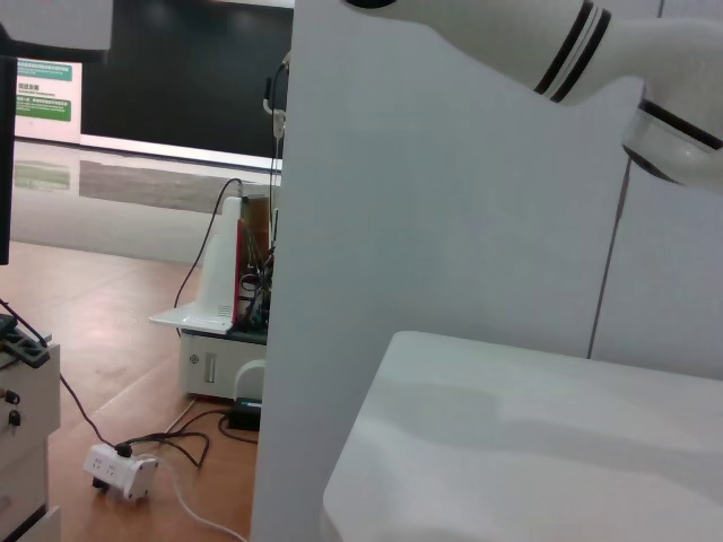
[INFO] Euclidean distance the power strip near (119, 468) to the table near (508, 453): 1.28 m
[INFO] farthest of the table near (508, 453) and the spot at pixel (55, 217): the spot at pixel (55, 217)
[INFO] the spot at pixel (55, 217) → the spot at pixel (235, 107) length: 1.43 m
